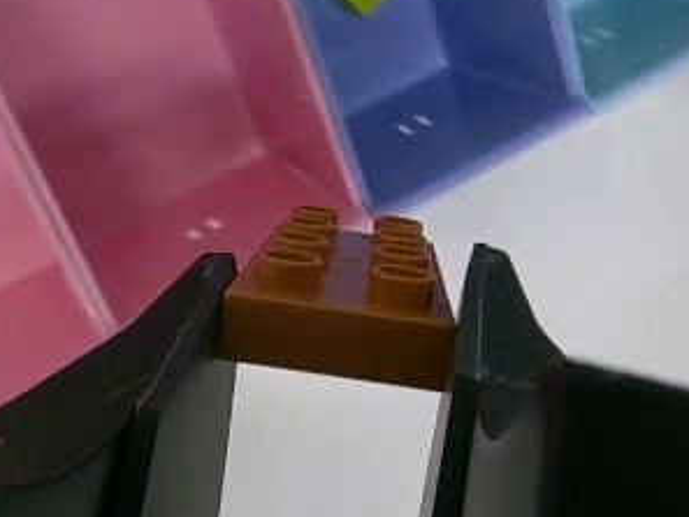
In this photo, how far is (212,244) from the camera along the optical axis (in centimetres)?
25.8

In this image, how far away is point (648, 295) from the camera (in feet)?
1.330

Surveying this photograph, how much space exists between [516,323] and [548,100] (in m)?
0.170

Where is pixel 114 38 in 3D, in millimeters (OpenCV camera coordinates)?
(-69, -67, 270)

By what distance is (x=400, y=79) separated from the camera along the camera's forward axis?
0.316m

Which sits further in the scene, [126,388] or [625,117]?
[625,117]

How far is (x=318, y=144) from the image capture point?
248 mm

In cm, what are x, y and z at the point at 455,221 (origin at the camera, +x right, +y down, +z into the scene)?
(4.2, -1.5, 34.9)

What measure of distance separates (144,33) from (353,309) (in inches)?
7.06

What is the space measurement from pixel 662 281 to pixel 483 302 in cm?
31.1

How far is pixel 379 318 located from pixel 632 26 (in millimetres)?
222

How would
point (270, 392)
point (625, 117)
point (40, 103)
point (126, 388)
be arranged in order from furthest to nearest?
1. point (625, 117)
2. point (270, 392)
3. point (40, 103)
4. point (126, 388)

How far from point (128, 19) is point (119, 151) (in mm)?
41

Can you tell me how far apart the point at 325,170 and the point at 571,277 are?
0.167m

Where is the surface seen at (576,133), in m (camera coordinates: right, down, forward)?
(0.092, -0.050, 0.360)

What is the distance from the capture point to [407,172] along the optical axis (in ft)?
0.848

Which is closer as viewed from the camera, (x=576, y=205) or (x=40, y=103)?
(x=40, y=103)

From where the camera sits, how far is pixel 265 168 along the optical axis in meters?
0.291

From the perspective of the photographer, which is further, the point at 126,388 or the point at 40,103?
the point at 40,103

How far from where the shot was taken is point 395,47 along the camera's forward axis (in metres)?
0.311

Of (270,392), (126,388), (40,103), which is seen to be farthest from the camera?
(270,392)

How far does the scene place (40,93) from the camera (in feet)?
0.872

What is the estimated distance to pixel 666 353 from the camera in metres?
0.103
